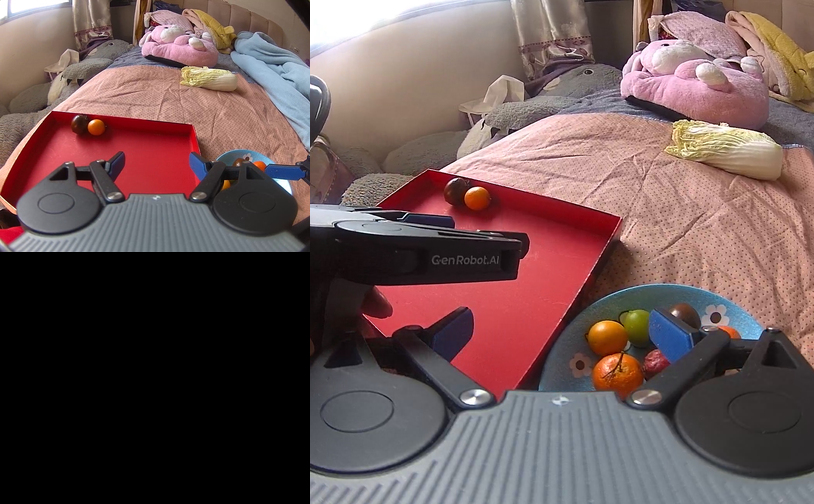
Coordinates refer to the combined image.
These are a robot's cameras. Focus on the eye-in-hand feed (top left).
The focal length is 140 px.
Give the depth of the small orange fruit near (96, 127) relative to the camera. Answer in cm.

26.9 centimeters

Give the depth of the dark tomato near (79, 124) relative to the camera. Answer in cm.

26.1 centimeters

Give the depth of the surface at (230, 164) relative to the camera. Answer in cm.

25.0 centimeters

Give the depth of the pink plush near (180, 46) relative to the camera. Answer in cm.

54.6 centimeters

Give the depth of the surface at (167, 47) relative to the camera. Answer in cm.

57.3 centimeters

